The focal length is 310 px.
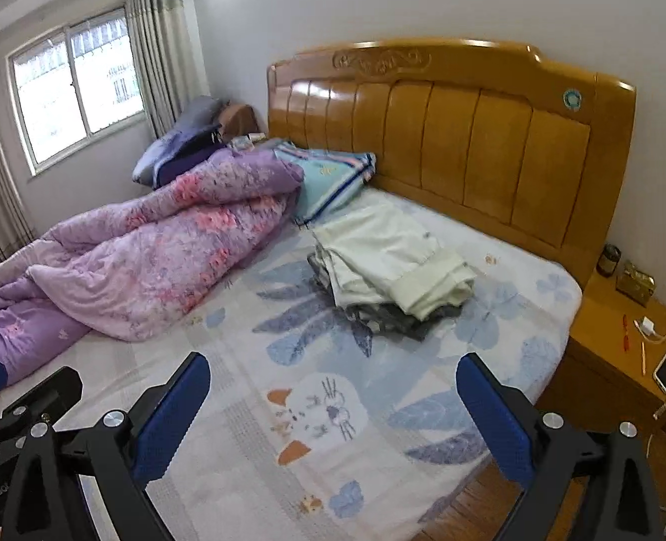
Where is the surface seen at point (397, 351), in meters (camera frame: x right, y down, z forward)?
(0.139, 0.174, 0.637)

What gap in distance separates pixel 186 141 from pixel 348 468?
87.91 inches

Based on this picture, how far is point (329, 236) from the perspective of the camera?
0.778 metres

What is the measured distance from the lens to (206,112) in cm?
220.8

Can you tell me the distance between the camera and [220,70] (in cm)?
223.1

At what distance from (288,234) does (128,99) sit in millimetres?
2830

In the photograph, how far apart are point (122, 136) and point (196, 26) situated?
1.372 metres

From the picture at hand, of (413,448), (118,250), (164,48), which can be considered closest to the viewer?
(413,448)

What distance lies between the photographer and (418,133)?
945 mm

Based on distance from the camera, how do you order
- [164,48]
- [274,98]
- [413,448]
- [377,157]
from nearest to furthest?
1. [413,448]
2. [377,157]
3. [274,98]
4. [164,48]

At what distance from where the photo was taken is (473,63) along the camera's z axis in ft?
2.239

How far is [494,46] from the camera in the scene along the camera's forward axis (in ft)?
1.975

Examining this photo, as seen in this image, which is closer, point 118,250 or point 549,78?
point 549,78

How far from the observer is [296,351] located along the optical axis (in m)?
0.667

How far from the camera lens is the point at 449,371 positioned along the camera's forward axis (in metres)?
0.577

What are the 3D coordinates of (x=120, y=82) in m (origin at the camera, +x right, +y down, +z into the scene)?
(-2.170, -1.920, 2.137)

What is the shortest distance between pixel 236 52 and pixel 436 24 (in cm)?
180.0

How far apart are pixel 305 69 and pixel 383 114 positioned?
58.5cm

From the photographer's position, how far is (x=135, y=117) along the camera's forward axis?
2.336m

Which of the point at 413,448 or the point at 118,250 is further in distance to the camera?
the point at 118,250

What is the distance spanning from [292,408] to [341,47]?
1314 millimetres

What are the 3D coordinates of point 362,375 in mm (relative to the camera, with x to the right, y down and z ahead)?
(61, 215, 602)

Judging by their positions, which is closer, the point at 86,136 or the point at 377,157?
the point at 377,157
